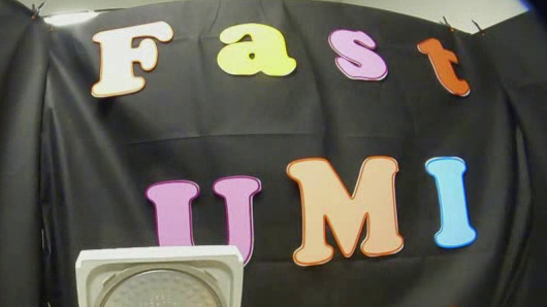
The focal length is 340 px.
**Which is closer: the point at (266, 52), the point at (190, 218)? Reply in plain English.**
The point at (190, 218) is closer.

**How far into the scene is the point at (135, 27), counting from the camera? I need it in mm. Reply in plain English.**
I'd estimate 1081 millimeters.

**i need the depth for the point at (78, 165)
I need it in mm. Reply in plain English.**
It's about 829 millimeters away.

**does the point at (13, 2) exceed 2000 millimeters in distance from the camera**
no

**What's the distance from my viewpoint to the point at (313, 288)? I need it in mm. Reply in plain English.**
That's 837 millimeters.

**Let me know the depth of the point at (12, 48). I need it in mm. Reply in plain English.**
Roughly 772 millimeters from the viewpoint.

